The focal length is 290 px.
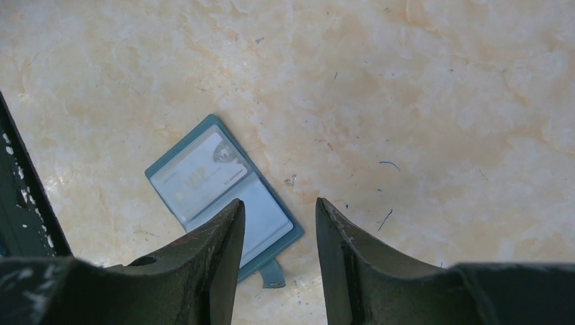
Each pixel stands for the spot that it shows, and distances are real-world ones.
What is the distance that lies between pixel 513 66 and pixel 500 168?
98 millimetres

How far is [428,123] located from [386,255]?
0.789ft

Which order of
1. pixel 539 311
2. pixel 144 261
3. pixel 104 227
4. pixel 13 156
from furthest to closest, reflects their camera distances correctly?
pixel 13 156 → pixel 104 227 → pixel 144 261 → pixel 539 311

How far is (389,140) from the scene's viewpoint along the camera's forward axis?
0.288m

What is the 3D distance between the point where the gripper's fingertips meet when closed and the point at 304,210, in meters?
0.153

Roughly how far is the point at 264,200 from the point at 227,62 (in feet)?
0.508

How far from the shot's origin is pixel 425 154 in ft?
0.927

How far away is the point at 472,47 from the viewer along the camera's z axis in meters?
0.279

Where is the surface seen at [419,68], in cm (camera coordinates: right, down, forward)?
(12.9, -9.5, 28.6)

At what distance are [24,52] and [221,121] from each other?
0.907 ft

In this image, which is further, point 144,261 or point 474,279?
point 144,261

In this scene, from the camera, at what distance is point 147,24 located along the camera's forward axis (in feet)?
1.100

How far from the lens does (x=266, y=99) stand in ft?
1.015

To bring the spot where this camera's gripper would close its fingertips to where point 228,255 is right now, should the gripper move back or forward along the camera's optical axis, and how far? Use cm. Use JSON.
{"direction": "back", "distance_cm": 4.6}

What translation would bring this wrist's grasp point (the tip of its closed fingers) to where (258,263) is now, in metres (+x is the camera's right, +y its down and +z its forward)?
(-0.026, 0.080, 0.146)

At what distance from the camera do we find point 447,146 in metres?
0.280

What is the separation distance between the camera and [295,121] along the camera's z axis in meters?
0.304

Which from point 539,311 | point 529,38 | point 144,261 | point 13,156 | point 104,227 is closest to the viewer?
point 539,311

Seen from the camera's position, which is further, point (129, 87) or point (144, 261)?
point (129, 87)

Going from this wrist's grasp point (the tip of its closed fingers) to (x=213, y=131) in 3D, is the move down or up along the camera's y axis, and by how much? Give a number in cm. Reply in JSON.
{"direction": "up", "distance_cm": 5.5}

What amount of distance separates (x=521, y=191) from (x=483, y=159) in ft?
0.143

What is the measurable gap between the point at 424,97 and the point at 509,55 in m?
0.086

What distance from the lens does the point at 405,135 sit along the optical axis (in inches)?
11.26

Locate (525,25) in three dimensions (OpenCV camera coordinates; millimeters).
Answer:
(224, -131, 273)

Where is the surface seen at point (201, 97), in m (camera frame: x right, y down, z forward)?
(-0.095, -0.074, 0.321)

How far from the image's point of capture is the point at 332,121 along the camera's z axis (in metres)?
0.298

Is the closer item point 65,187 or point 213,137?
point 213,137
